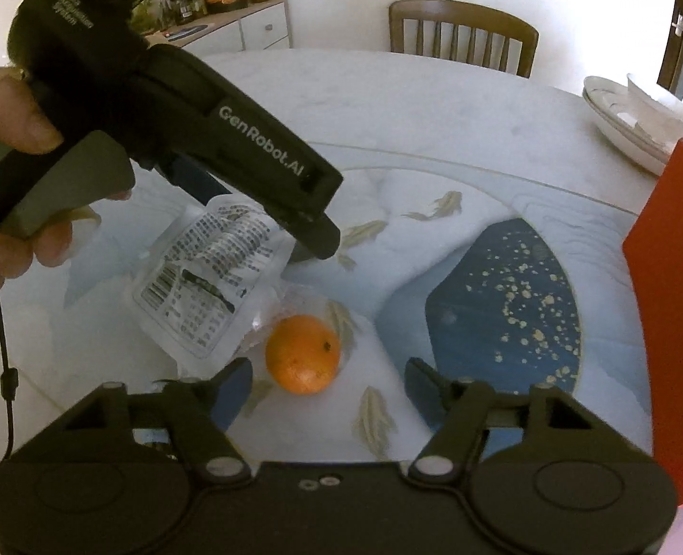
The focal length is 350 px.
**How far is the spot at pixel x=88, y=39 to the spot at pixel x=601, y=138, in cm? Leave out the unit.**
48.6

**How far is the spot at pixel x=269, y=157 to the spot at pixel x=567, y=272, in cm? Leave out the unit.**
20.6

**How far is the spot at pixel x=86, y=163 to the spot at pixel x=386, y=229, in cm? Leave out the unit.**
18.5

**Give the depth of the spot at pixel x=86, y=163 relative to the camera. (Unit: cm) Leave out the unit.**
11.2

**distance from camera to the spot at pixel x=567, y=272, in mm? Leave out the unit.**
209

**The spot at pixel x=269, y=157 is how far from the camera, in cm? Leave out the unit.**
11.9

